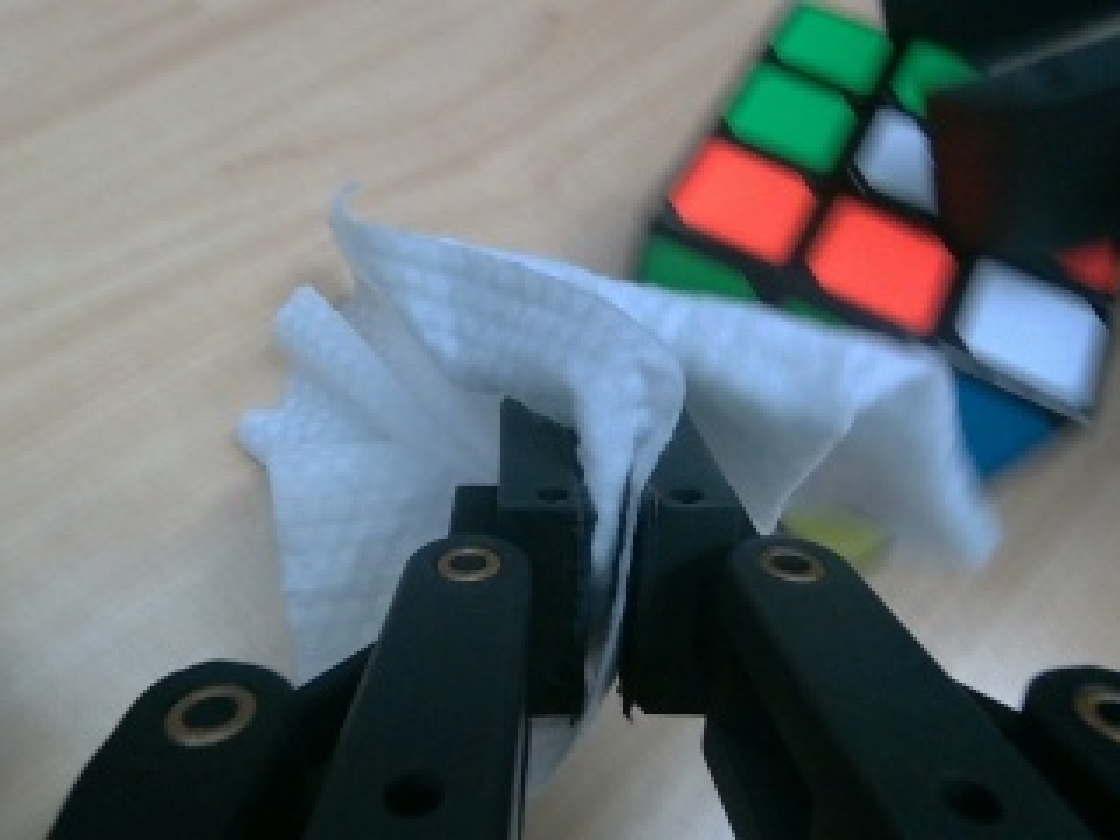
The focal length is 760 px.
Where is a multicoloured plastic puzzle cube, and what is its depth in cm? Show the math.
Pixel: (855, 246)
Opposite edges: (721, 121), (1107, 342)
Apparent size = sqrt((1107 - 721)^2 + (342 - 121)^2) = 445 px
Real size: about 5.4 cm
Depth = focal length * real size / apparent size = 760 * 5.4 / 445 = 9.2 cm
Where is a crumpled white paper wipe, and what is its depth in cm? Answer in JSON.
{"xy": [474, 404], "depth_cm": 10.0}
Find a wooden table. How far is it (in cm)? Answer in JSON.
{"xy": [89, 194], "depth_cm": 16.5}
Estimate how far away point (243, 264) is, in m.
0.16
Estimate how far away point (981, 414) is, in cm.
8.8
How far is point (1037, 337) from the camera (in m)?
0.09
